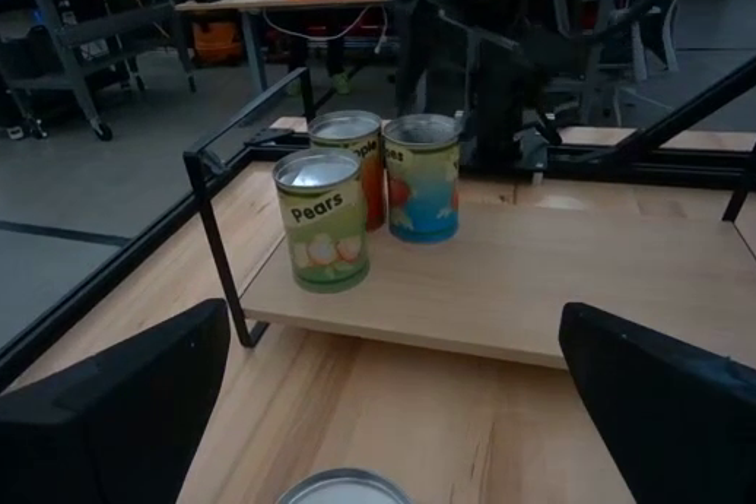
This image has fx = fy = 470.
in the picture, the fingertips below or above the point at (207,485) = above
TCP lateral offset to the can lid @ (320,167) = left: 0.044 meters
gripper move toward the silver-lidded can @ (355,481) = left: 0.014 meters; down: 0.111 meters; forward: 0.062 meters
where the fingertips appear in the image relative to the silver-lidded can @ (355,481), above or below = above
